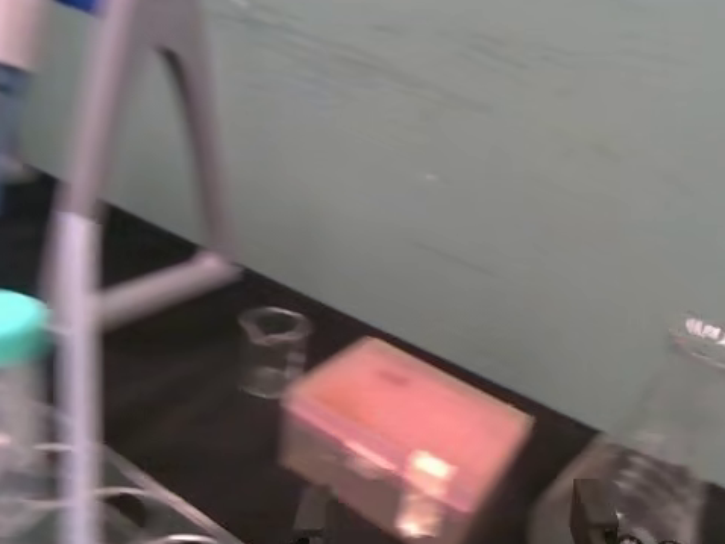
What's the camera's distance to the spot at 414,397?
Approx. 0.343m
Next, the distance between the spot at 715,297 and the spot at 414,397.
Approx. 0.422m
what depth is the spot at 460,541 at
Approx. 0.317m
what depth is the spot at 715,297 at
Approx. 0.591m
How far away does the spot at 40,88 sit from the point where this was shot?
Approx. 1.063m
